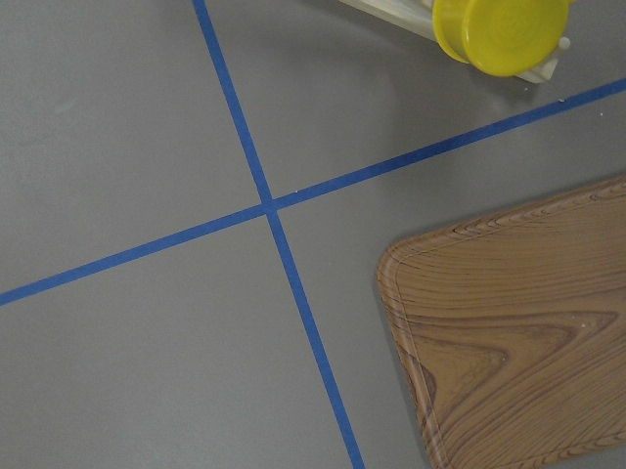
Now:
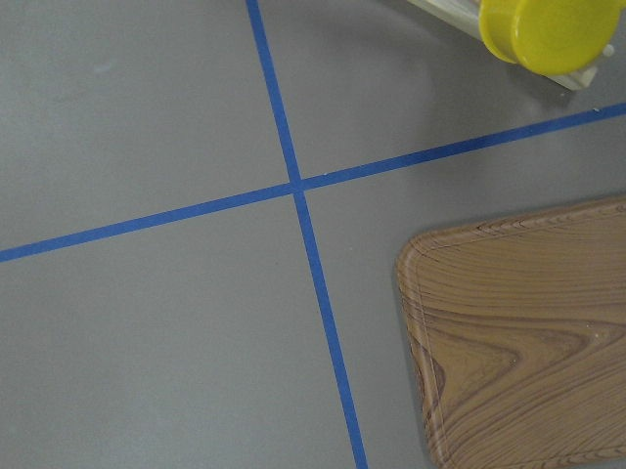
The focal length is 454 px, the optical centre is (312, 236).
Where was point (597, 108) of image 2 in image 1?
[562, 99]
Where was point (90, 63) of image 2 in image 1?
[50, 104]
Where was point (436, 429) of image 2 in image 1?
[433, 435]
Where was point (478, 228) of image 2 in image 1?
[454, 230]
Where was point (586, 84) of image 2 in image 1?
[548, 76]
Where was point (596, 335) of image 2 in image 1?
[582, 325]
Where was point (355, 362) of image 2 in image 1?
[346, 376]
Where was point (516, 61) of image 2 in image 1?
[471, 63]
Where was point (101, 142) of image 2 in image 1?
[69, 181]
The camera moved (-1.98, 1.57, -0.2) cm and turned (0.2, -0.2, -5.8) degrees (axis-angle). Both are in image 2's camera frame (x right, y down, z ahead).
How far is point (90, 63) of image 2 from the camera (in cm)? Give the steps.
Same point in image 1: (50, 104)
Lens distortion: small
Without the rotation = (50, 104) rotated by (-0.2, 0.2, 5.8) degrees = (67, 80)
Shift in x = 67 − 90 = -23 px
Pixels from centre = 67 − 312 = -245 px
Depth = (focal length × move right − pixels from centre × move ahead) ÷ shift = (454 × (-1.98) − (-245) × (-0.2)) ÷ (-23) = (-898.92 − 49) ÷ (-23) = -947.92 ÷ (-23) = 41.2 cm
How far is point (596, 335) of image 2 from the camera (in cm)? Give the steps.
Same point in image 1: (582, 325)
Lens distortion: small
Without the rotation = (582, 325) rotated by (-0.2, 0.2, 5.8) degrees = (574, 354)
Shift in x = 574 − 596 = -22 px
Pixels from centre = 574 − 312 = 262 px
Depth = (focal length × move right − pixels from centre × move ahead) ÷ shift = (454 × (-1.98) − 262 × (-0.2)) ÷ (-22) = (-898.92 − (-52.4)) ÷ (-22) = -846.52 ÷ (-22) = 38.5 cm
